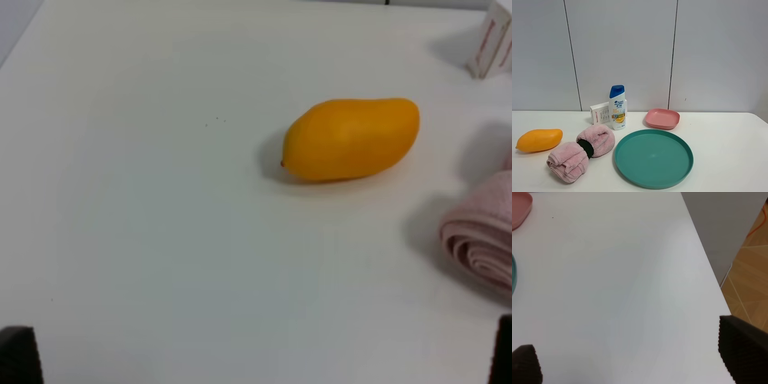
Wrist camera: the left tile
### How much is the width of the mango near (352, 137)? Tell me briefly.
Edge to edge, the mango near (352, 137) spans 6 centimeters.

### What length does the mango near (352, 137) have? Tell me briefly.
The object referred to as the mango near (352, 137) is roughly 11 centimeters long.

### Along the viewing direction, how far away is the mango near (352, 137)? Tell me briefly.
The mango near (352, 137) is at a depth of 34 centimeters.

